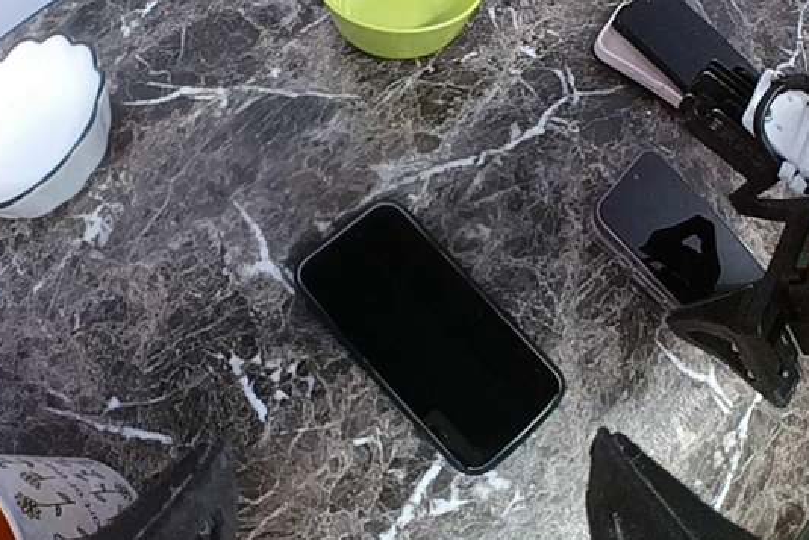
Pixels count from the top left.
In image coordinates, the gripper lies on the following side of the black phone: left.
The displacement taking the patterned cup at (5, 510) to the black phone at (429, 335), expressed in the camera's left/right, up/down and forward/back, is 15.1 cm right, 3.5 cm up and 14.7 cm forward.
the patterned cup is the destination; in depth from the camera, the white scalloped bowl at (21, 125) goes closer
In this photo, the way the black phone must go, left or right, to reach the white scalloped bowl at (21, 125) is left.
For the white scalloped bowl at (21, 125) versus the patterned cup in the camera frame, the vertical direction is up.
